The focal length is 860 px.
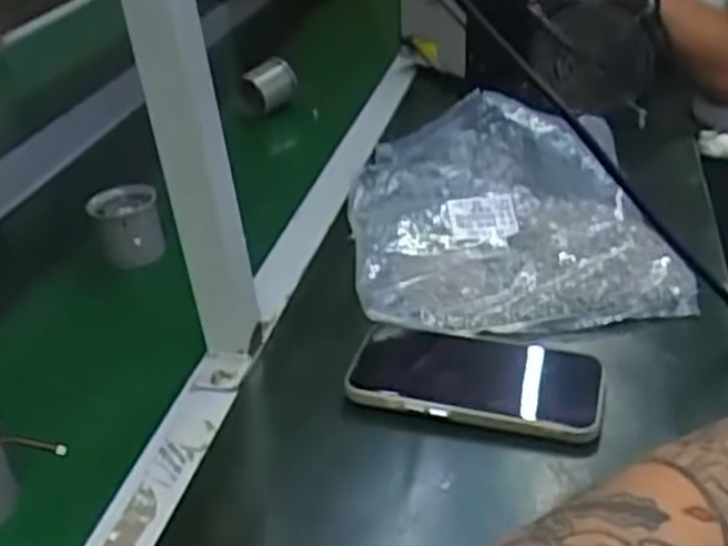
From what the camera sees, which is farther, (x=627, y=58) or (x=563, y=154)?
(x=627, y=58)

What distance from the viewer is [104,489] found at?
0.689 m

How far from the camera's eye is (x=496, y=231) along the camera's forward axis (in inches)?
25.49

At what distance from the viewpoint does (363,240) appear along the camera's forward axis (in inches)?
26.89

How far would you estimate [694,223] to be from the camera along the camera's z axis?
66.3 centimetres

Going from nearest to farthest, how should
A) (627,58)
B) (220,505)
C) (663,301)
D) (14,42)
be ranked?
(220,505) < (663,301) < (627,58) < (14,42)

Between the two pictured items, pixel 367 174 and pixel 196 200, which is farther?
pixel 367 174

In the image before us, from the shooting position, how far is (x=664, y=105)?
34.13 inches

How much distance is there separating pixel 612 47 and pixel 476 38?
17.1 centimetres

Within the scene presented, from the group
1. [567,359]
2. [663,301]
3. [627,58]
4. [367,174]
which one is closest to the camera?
[567,359]

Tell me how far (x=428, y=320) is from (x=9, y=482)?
0.272 metres

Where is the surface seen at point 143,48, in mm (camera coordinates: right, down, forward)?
(-117, -119, 451)

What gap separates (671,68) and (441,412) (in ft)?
1.738

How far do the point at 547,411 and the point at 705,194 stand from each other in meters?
0.339

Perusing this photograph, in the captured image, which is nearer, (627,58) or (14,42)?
(627,58)

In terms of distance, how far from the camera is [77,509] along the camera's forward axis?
2.161 feet

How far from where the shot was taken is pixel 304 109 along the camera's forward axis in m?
1.034

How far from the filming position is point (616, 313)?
0.571 metres

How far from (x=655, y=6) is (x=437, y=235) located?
1.180 feet

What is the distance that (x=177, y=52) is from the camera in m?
0.451

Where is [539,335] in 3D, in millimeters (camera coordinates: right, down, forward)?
(115, 41, 562)

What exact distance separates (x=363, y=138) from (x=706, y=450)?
0.612m

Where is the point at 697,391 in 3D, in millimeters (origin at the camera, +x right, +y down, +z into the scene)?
(199, 71, 519)
